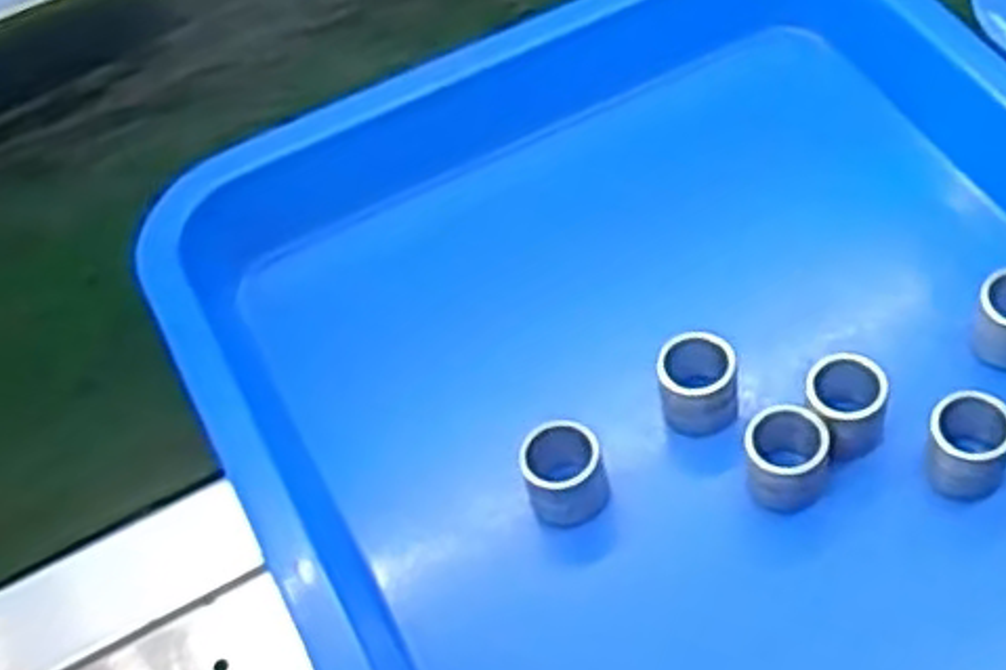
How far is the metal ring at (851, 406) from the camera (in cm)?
39.0
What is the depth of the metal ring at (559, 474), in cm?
38.8
